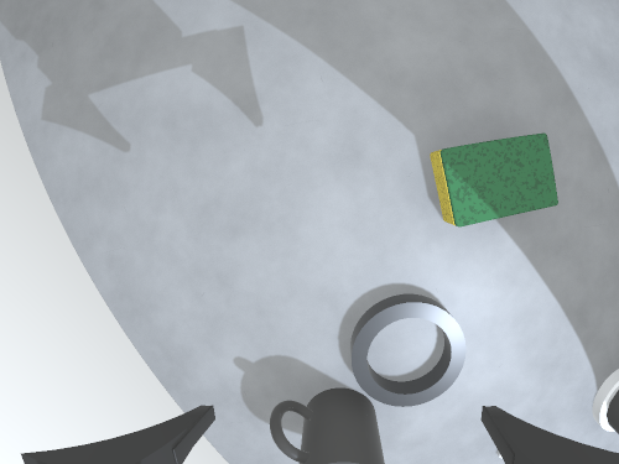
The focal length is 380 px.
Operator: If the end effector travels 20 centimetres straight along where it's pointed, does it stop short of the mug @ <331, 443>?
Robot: No.
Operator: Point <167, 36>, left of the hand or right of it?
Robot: Left.
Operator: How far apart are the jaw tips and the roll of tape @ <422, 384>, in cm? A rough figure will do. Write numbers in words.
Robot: Twenty-four centimetres.
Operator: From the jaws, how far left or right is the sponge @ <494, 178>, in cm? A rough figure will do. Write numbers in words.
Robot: Right: eleven centimetres.
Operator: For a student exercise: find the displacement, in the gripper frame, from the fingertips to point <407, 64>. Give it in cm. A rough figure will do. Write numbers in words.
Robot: Right: four centimetres / up: twenty-one centimetres / forward: nineteen centimetres.
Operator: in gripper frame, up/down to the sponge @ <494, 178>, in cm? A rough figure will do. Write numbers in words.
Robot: Up: eleven centimetres.
